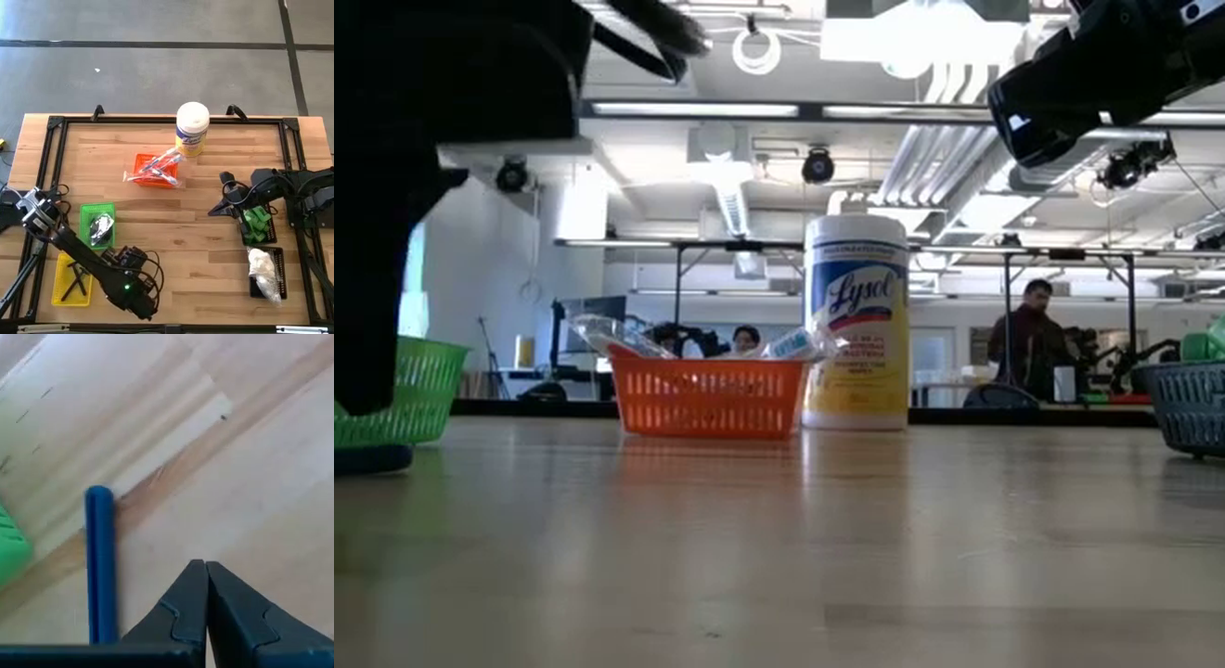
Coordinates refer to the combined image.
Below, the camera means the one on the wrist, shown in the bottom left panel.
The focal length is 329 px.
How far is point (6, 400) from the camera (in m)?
0.162
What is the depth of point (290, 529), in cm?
12.9
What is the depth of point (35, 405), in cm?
15.8
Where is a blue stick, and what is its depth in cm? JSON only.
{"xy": [99, 562], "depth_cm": 14.3}
